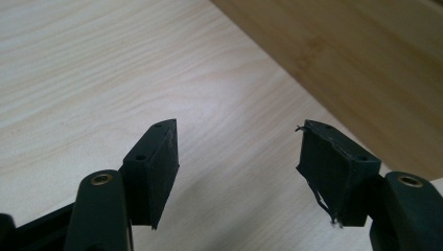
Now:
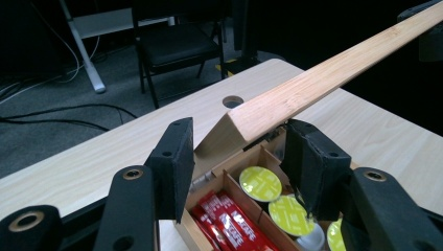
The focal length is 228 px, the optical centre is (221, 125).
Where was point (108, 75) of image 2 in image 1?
out of view
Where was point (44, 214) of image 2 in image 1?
on the gripper
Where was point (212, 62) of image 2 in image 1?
out of view
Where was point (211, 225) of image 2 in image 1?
out of view
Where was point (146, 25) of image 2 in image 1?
out of view
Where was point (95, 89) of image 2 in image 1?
out of view
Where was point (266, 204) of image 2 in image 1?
out of view
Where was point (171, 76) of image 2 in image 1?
out of view
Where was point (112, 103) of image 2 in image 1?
out of view
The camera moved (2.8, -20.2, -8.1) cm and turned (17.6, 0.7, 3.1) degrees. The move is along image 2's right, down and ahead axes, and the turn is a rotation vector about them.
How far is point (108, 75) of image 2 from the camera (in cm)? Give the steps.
Same point in image 1: out of view, so can't triangulate
Estimated depth: about 175.1 cm
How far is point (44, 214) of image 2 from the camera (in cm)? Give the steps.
Same point in image 1: it moves with the camera, so can't triangulate
Estimated depth: about 5.4 cm
